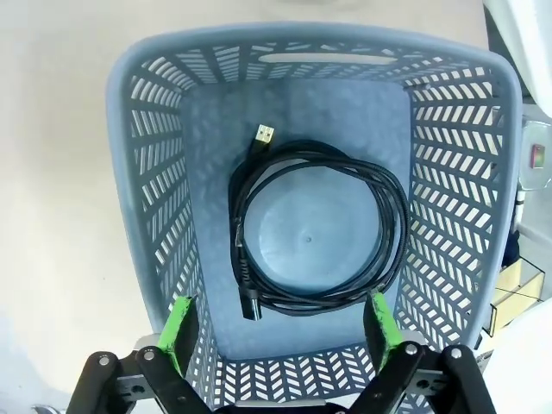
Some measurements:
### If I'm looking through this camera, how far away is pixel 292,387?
Roughly 11.0 in

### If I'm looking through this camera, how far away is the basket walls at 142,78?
Roughly 5.0 in

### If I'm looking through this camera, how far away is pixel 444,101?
Roughly 8.1 in

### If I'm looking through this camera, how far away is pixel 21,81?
Roughly 7.9 in

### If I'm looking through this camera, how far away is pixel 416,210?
Roughly 10.6 in

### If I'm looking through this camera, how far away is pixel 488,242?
Roughly 6.9 in

